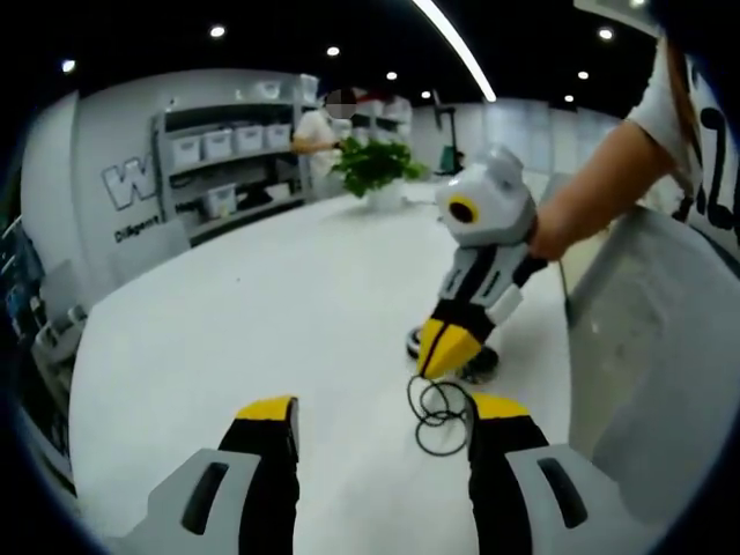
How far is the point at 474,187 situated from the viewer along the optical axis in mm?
170

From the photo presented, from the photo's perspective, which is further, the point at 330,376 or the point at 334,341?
the point at 334,341

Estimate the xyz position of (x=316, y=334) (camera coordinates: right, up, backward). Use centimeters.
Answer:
(-7.7, -6.3, -29.6)

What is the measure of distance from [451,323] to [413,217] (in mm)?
673

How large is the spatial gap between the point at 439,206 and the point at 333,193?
1430 millimetres

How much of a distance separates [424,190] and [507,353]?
137.1cm

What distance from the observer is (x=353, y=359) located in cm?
25.5

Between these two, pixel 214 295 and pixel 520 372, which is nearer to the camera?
pixel 520 372

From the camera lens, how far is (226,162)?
176.8 cm

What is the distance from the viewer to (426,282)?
0.394m

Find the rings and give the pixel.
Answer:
[439,409]

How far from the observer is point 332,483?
0.134m

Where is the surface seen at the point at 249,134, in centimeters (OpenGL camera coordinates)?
(-117.4, 136.4, -171.6)

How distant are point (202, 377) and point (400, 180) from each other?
2.946 ft

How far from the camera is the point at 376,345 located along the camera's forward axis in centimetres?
27.3

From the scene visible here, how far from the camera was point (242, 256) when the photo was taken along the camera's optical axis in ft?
2.027

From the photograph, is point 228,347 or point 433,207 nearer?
point 228,347

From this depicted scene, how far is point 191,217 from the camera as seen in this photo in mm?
1881
